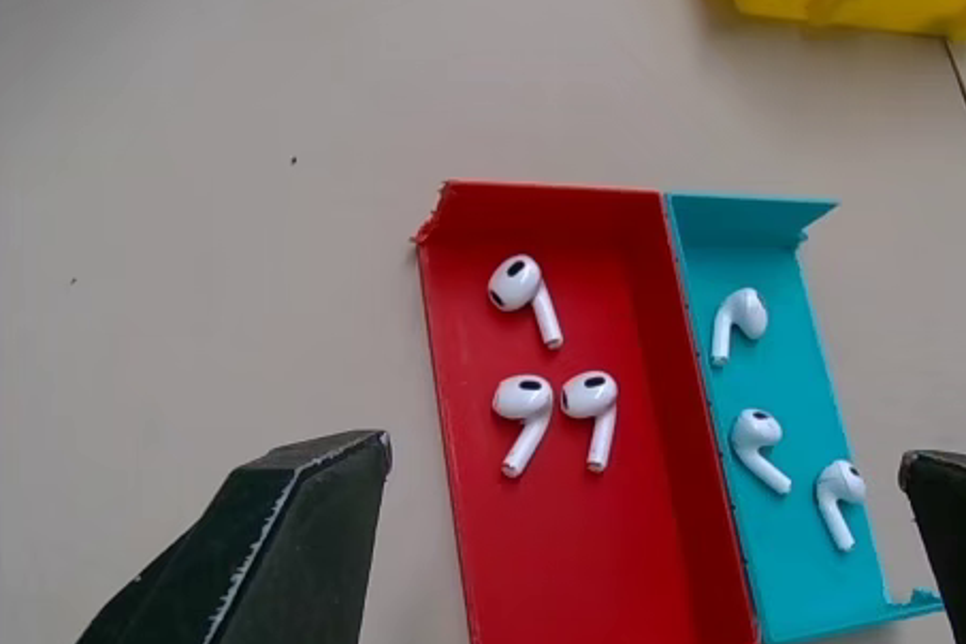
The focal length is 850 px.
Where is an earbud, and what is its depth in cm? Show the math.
Position in the image: (758, 431)
Opposite edges: (751, 409), (763, 483)
Apparent size = √((763 − 751)² + (483 − 409)²) = 75 px
Physical size ≈ 2.5 cm
Depth = focal length × physical size / apparent size = 850 × 2.5 / 75 = 28.3 cm
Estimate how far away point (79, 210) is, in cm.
23.4
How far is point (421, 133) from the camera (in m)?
0.283
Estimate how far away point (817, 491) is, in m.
0.291
